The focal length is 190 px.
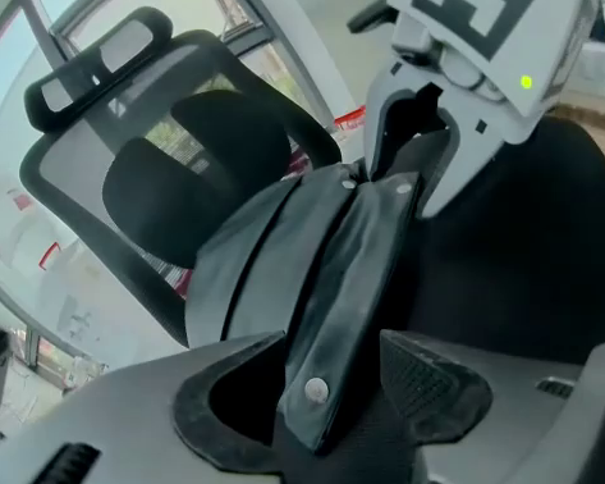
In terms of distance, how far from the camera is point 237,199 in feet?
1.029

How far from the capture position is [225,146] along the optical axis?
0.308 meters

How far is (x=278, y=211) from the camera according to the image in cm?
23.8

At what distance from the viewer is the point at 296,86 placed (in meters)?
0.882

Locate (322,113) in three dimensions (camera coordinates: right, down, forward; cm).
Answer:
(9.6, -70.3, 93.4)

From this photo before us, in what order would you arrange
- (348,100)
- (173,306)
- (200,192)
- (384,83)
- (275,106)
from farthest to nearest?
(348,100), (275,106), (200,192), (173,306), (384,83)

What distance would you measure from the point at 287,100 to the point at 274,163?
0.450ft

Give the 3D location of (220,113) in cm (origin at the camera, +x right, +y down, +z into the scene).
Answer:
(-15.4, -23.2, 30.6)

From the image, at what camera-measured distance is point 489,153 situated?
0.235 feet

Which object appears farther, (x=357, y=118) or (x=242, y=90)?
(x=357, y=118)

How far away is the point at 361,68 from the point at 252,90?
0.631 meters

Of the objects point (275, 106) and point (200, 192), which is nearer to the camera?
point (200, 192)

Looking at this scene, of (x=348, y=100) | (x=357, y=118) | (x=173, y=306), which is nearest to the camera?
(x=173, y=306)

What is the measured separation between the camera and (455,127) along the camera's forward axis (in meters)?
0.083

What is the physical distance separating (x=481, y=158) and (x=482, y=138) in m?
0.011

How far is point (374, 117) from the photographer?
132 millimetres

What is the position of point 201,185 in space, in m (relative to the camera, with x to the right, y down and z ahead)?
(-0.162, -0.089, 0.289)

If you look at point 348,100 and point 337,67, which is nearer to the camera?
point 337,67

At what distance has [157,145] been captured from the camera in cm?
26.5

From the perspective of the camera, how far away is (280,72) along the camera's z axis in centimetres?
84.6

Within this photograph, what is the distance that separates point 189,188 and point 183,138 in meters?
0.093

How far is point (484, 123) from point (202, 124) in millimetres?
382

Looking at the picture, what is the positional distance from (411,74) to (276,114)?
31.0cm
